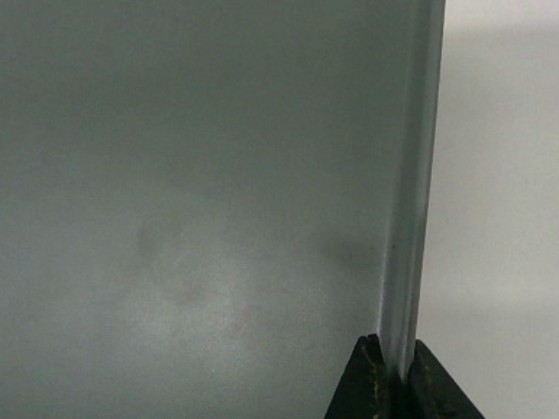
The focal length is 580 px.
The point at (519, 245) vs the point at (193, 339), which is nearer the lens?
The point at (193, 339)
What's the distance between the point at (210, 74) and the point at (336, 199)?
Approx. 4.6 cm
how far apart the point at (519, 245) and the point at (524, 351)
Approx. 4.8 cm
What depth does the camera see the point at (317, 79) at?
Approx. 12.6 cm
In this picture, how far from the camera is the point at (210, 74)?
Approx. 13.9 cm
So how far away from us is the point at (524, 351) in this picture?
Approx. 22.8 cm
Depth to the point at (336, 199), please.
Approx. 11.6 cm
